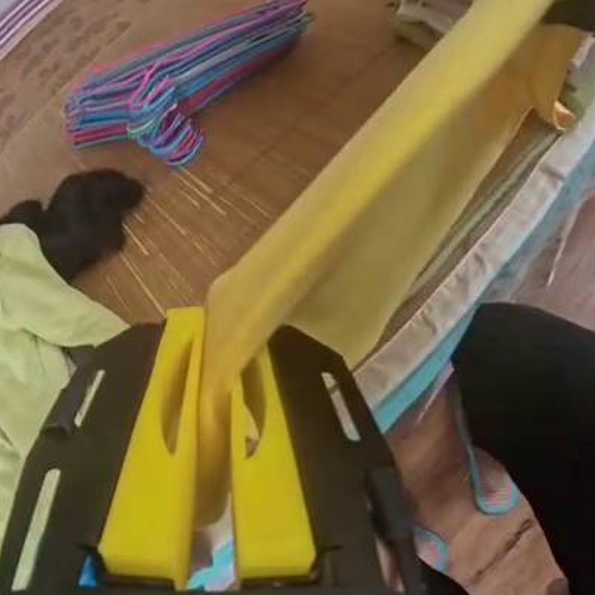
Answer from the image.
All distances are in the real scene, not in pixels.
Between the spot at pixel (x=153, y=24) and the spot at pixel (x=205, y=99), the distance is 49.1 cm.
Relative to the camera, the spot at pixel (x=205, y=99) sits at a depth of 62.9 cm.
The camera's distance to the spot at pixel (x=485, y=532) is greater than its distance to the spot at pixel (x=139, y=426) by 67.4 cm.
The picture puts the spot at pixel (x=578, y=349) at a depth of 32.1 cm.
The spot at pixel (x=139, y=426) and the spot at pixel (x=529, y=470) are 38.2 cm apart.
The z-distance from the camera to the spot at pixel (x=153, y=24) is 88.2 cm.
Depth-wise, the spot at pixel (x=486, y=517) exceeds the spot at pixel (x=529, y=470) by 42.6 cm.
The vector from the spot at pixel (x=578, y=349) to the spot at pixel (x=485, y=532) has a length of 63.2 cm.
